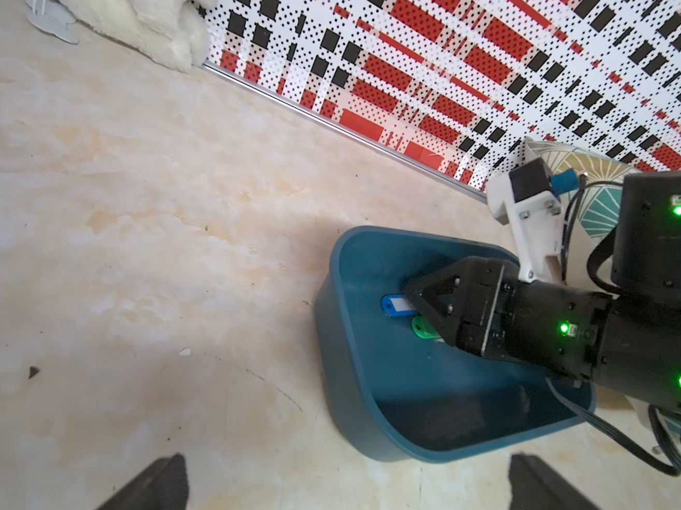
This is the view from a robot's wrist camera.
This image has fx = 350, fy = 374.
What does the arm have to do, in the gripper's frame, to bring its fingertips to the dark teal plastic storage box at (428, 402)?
0.071 m right, then 0.135 m down, then 0.157 m forward
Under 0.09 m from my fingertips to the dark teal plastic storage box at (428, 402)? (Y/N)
N
